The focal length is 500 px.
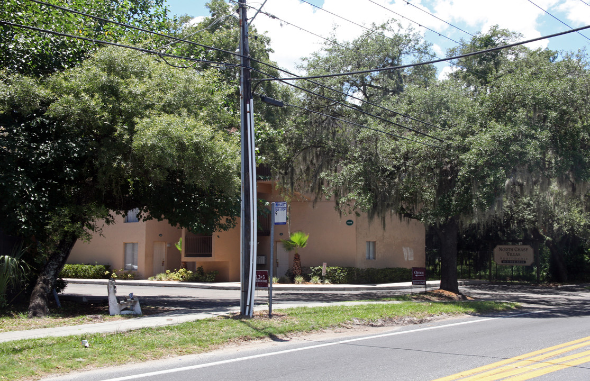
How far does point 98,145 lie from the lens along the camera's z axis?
12117 millimetres

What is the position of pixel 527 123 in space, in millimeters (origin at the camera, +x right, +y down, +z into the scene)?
(6786, -1966, 14539)

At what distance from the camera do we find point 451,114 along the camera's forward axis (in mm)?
17312

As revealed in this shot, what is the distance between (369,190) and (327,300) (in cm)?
448

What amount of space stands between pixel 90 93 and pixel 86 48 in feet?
10.3

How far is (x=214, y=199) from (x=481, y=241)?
22.3 m

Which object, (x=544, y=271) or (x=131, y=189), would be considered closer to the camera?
(x=131, y=189)

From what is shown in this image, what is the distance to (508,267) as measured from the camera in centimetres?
3112

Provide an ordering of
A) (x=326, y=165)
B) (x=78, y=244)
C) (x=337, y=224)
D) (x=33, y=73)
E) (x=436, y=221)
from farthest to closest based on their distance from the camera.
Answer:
(x=78, y=244), (x=337, y=224), (x=326, y=165), (x=436, y=221), (x=33, y=73)

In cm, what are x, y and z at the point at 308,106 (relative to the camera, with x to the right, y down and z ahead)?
(58, -354, 2091)

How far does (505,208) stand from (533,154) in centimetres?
1083

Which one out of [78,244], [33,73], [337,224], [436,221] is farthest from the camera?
[78,244]

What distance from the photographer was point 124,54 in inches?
491

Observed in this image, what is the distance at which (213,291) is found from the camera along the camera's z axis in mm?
22734

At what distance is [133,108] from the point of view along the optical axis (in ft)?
39.0

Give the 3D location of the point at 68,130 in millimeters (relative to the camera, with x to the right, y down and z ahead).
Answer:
(-5491, -1456, 12094)

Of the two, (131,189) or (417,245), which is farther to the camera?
(417,245)

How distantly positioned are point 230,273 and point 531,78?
18.1 metres

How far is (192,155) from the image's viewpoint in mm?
11672

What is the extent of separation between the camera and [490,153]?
1428cm

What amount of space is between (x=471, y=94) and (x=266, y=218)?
42.6 feet

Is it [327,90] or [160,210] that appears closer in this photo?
[160,210]

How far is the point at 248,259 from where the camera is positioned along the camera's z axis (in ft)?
38.8
